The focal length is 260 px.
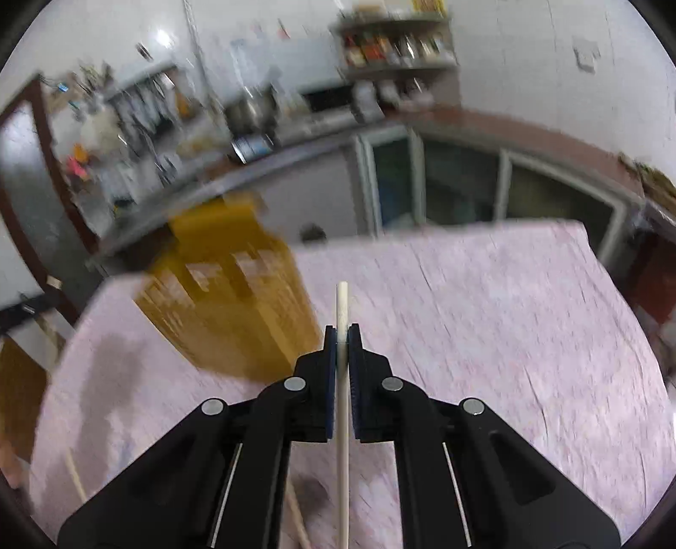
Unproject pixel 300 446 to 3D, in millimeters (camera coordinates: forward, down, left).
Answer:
(201, 158, 34)

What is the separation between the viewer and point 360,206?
127.7 centimetres

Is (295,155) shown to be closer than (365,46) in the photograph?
Yes

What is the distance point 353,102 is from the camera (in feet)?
3.577

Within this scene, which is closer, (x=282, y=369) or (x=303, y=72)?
(x=282, y=369)

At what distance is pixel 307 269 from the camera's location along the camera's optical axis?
1.248ft

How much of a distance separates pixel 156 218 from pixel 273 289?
837 millimetres

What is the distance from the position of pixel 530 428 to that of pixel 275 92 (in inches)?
50.14

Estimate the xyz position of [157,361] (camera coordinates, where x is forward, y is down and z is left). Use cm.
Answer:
(29.2, 12.4, 25.3)

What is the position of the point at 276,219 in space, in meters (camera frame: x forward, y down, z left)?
(1.096, -0.238, 0.263)

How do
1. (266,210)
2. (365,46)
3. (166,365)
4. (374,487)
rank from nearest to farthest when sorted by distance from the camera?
(374,487) < (166,365) < (266,210) < (365,46)

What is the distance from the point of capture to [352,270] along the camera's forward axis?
36.1cm

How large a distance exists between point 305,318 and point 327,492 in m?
0.166

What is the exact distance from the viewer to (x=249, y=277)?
9.93 inches

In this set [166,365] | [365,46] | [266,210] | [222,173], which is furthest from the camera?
[365,46]

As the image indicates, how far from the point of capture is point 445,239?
0.371m

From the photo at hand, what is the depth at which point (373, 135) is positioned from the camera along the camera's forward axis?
3.455 ft

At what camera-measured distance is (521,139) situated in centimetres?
72.2

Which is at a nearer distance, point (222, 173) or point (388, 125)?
point (222, 173)

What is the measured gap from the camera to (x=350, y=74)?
133.7cm

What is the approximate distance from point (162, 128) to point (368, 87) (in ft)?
3.836

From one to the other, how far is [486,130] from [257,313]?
1118 millimetres

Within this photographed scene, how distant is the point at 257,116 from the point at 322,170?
0.381 m
